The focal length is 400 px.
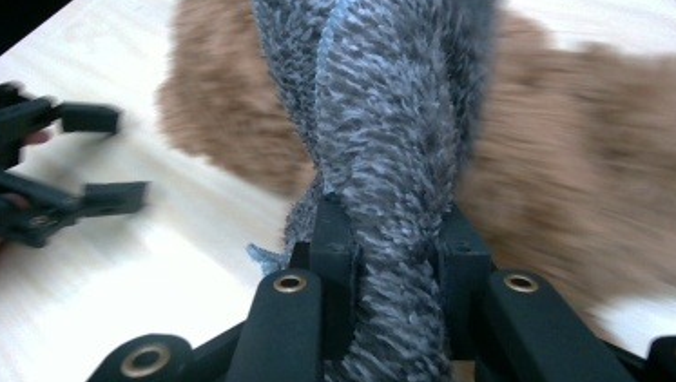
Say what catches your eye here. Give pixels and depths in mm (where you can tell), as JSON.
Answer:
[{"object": "grey cloth", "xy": [392, 114], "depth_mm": 83}, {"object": "bear", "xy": [591, 142]}]

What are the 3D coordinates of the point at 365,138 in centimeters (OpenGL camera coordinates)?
(0.6, 1.1, -8.4)

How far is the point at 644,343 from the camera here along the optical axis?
0.19 meters

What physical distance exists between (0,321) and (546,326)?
330 millimetres

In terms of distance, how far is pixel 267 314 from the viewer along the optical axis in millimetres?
64

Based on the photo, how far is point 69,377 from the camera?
23.5 centimetres

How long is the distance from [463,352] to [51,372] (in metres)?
0.27

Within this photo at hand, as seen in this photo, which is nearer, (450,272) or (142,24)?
(450,272)

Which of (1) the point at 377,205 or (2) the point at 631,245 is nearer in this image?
(1) the point at 377,205

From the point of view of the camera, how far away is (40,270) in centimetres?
27.6

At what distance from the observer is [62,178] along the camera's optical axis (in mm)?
315

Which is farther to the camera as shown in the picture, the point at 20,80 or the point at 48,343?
the point at 20,80

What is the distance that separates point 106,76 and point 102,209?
170 millimetres

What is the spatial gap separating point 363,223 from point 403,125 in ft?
0.07

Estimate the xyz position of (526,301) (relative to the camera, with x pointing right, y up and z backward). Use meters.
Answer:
(0.032, -0.019, -0.066)

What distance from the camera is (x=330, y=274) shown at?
76 millimetres

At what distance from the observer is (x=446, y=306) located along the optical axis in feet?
0.26

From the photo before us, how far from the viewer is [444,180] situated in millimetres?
89
